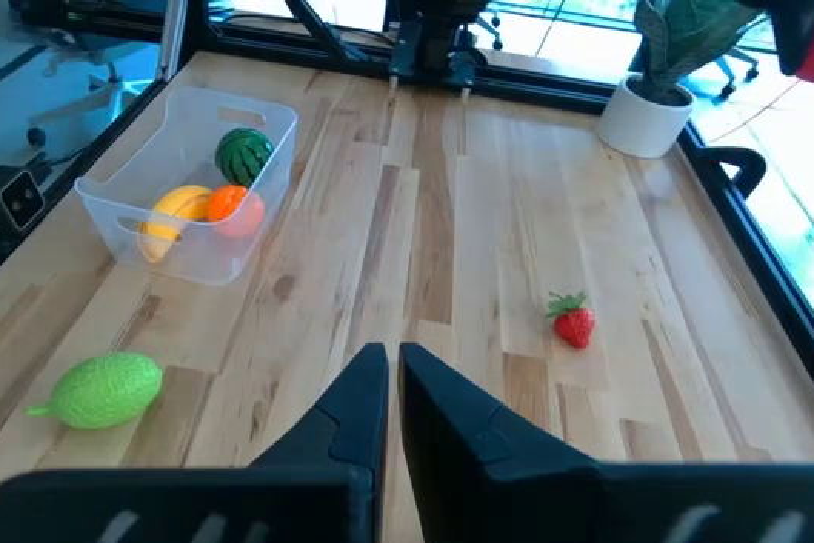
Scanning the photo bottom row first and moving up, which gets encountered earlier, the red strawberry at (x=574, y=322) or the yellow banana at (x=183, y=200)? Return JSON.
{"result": "the red strawberry"}
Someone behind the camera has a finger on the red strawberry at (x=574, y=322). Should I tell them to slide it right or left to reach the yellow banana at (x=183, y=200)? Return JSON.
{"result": "left"}
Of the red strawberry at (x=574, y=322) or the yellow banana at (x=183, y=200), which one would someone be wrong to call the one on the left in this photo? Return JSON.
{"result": "the red strawberry"}
